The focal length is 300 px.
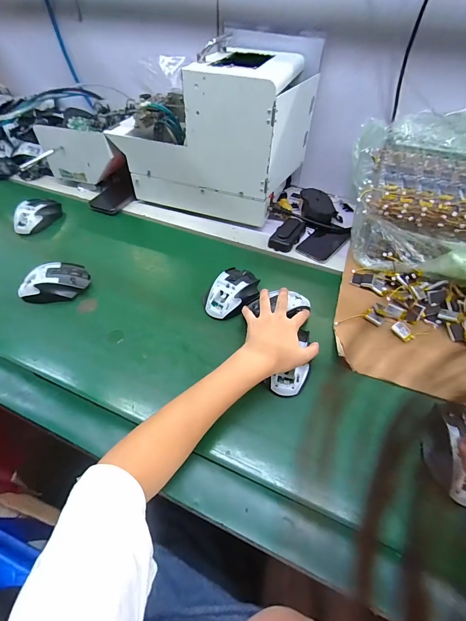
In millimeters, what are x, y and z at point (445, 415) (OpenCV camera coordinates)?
(267, 133, 383)

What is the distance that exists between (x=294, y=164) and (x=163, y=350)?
53.4cm

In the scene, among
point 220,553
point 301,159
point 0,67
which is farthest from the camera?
point 0,67

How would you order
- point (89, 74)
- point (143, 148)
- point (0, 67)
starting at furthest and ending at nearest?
point (0, 67)
point (89, 74)
point (143, 148)

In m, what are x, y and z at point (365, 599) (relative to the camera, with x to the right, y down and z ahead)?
(0.124, 0.270, 0.283)

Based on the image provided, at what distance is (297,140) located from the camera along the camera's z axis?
66.5 cm

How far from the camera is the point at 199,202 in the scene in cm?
68.4

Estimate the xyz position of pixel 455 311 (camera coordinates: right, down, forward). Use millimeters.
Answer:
(368, 1, 503)

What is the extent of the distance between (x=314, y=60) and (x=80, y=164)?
0.57 metres

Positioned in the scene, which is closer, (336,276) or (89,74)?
(336,276)

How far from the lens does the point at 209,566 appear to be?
465mm

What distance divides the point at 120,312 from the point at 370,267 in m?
0.47

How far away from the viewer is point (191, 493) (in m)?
0.34

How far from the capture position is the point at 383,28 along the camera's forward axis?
21.19 inches

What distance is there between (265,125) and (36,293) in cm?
49.1

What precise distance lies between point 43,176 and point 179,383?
0.77 metres

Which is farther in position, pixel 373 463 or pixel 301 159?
pixel 301 159

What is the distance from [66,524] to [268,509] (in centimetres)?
19.8

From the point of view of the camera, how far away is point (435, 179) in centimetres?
51.2

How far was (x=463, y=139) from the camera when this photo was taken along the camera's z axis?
1.856ft

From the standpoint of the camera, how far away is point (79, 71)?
85.5cm

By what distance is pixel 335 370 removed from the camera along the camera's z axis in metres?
0.44
